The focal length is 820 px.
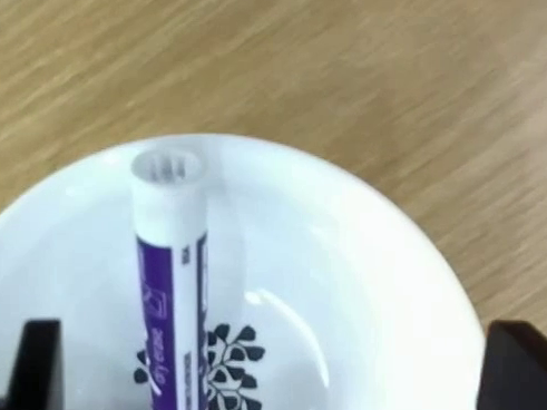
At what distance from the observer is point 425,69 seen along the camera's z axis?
272mm

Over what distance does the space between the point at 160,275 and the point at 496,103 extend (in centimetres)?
13.0

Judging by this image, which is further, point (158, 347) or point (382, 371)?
point (382, 371)

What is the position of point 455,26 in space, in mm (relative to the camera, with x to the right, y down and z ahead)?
(54, -55, 272)

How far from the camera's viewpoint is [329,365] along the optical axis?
260 mm

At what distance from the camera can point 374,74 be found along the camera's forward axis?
0.887 ft

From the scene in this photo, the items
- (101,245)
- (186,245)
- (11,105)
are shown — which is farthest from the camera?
(11,105)

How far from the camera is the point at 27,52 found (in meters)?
0.260

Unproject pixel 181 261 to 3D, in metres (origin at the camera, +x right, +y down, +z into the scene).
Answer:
(-0.022, 0.014, 0.197)

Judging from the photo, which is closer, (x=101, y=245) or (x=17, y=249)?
(x=17, y=249)

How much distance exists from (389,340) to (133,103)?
109 millimetres

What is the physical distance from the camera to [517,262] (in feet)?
0.905

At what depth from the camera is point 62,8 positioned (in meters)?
0.260

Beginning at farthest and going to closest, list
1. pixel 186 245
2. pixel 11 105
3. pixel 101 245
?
pixel 11 105 > pixel 101 245 > pixel 186 245

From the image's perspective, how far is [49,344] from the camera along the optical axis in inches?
5.46

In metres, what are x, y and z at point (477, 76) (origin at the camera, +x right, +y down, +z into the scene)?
(0.061, -0.039, 0.273)

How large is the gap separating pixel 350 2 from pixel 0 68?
0.113m

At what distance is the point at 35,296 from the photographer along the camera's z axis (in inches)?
8.79

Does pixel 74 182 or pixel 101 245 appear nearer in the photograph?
pixel 74 182

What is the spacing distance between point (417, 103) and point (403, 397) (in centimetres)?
9.4

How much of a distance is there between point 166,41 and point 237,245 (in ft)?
0.237

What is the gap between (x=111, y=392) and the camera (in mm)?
254

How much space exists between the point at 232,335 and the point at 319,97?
8.1cm
